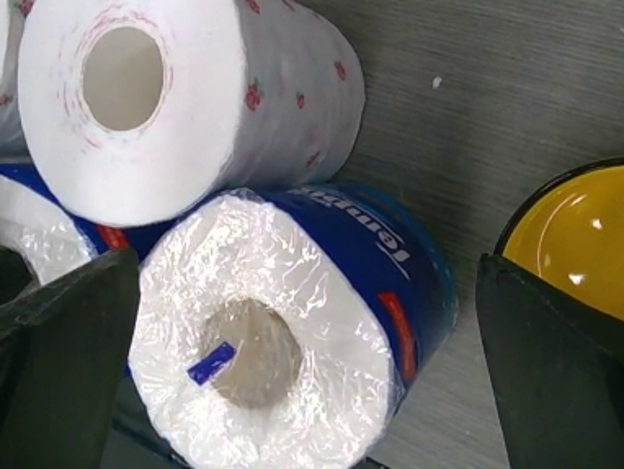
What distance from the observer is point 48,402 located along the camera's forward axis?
10.4 centimetres

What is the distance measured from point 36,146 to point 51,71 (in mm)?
30

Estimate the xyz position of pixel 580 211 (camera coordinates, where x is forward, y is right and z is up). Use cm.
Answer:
(26.9, 11.4, 1.0)

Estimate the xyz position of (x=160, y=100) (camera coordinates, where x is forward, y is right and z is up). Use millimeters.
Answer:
(224, -53, 48)

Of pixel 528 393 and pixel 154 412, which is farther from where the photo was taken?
pixel 154 412

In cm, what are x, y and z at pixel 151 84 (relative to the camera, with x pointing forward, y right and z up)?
(22.8, -5.8, 5.4)

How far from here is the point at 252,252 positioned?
21.8 centimetres

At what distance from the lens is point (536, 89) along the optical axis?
28.0 cm

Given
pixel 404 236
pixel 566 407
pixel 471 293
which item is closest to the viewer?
pixel 566 407

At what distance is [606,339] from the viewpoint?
0.304 feet

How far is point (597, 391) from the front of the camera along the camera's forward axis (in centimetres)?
8.7

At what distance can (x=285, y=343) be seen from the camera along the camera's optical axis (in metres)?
0.219

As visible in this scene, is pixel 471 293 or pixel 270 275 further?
pixel 471 293

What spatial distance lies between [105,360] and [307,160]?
15.9cm

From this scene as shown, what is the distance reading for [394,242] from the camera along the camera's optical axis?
0.829 ft

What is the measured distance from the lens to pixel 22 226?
264mm

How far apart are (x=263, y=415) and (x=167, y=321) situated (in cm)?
4.9

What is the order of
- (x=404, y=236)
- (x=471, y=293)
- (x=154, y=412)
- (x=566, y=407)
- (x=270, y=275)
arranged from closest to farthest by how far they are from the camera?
(x=566, y=407)
(x=270, y=275)
(x=154, y=412)
(x=404, y=236)
(x=471, y=293)

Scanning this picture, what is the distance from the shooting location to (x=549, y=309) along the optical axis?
0.106m

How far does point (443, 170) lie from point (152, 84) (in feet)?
0.468

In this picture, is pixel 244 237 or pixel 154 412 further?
pixel 154 412

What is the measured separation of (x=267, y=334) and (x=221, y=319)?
1.8 centimetres
